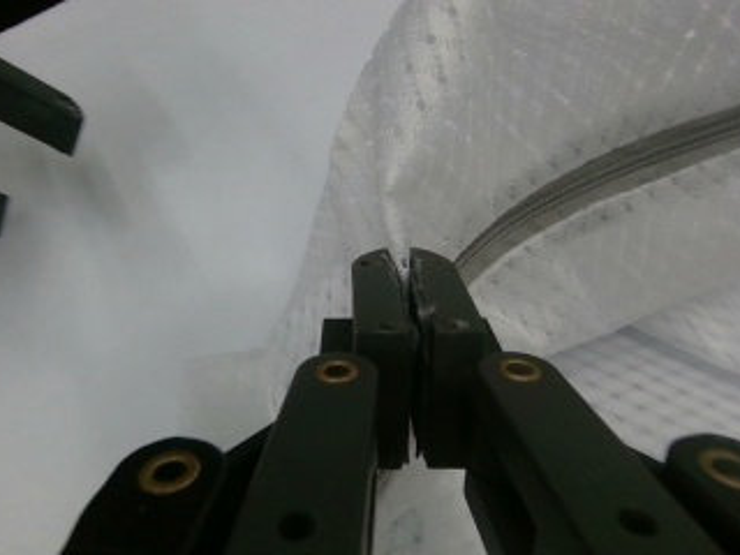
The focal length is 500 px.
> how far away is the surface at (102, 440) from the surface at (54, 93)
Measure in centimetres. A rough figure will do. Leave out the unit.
14
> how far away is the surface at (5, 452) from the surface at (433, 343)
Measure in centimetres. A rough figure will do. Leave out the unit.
19
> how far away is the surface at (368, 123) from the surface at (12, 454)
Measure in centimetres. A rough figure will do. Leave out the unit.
18
